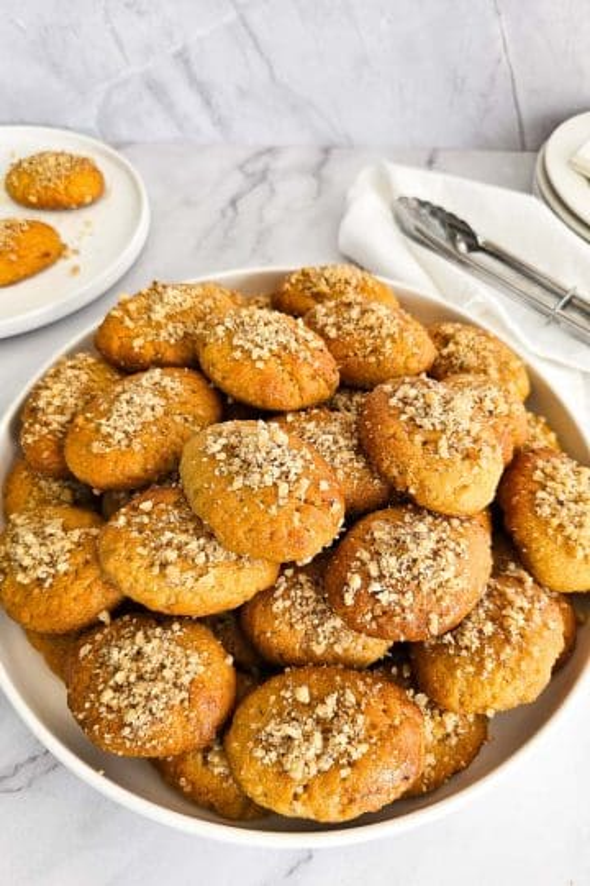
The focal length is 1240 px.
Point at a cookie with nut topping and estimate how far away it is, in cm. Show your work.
Location: (325, 744)
Opposite edges: (225, 747), (423, 740)
Size in the image = √((423 - 225)² + (747 - 740)²) = 198 px
Physical size ≈ 6.8 cm
Distance from the camera = focal length × physical size / size in the image = 1240 × 6.8 / 198 = 42.6 cm
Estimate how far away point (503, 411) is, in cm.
49.2
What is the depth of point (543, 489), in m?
0.480
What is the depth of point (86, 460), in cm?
48.0
